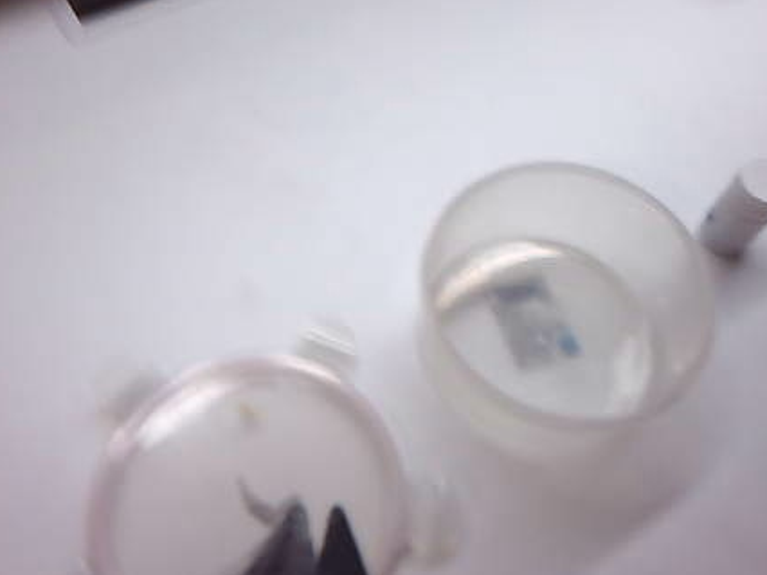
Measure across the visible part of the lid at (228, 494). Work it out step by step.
Real span ≈ 15.8 cm
Edge pixels: (89, 532), (395, 449)
Apparent span = sqrt((395 - 89)^2 + (532 - 449)^2) = 317 px
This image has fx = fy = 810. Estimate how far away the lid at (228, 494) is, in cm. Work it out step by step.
Depth = focal length * real span / apparent span = 810 * 15.8 / 317 = 40.4 cm
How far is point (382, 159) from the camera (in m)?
0.55
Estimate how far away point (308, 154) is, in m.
0.55
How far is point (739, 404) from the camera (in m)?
0.48
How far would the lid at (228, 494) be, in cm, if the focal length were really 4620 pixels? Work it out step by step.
Depth = focal length * real span / apparent span = 4620 * 15.8 / 317 = 230.3 cm
